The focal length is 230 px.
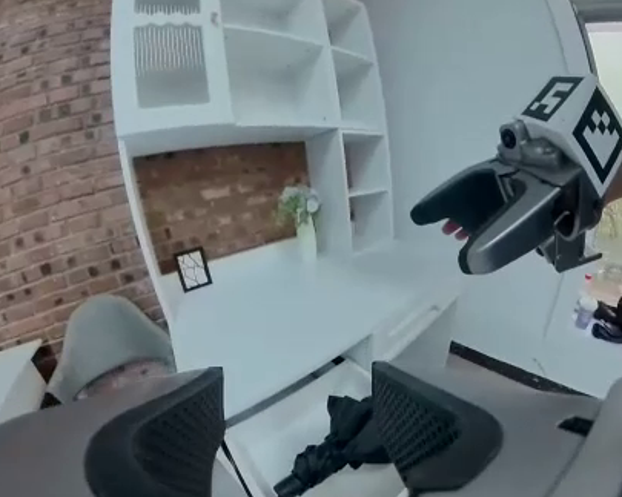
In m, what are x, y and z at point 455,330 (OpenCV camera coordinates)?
(0.887, 0.493, 1.255)

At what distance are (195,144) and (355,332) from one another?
76.6 cm

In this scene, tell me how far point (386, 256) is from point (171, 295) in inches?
32.37

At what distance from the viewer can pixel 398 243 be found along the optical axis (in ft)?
3.533

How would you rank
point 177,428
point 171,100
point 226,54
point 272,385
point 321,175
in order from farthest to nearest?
1. point 321,175
2. point 226,54
3. point 171,100
4. point 272,385
5. point 177,428

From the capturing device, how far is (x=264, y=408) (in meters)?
0.432

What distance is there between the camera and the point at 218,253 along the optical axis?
0.908 metres

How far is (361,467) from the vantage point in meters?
0.353

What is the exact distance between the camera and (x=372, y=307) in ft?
1.878

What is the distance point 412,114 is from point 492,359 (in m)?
1.466

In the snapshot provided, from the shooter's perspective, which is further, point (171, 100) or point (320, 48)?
point (320, 48)

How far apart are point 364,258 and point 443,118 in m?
0.860

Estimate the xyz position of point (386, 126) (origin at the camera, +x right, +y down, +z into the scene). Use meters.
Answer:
(0.342, -0.548, 0.958)

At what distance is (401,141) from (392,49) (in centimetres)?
55.7

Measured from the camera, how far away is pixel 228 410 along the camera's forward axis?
1.006 ft

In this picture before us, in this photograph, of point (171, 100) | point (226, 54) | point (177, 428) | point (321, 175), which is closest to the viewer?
point (177, 428)

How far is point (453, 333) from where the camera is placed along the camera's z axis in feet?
4.158

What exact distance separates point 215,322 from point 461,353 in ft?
4.755

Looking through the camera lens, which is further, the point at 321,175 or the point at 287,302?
the point at 321,175

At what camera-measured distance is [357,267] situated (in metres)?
0.840

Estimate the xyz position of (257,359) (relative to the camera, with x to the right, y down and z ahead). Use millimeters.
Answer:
(-104, 221, 421)

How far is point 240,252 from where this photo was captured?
0.966 meters

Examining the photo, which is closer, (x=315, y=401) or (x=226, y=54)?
(x=315, y=401)
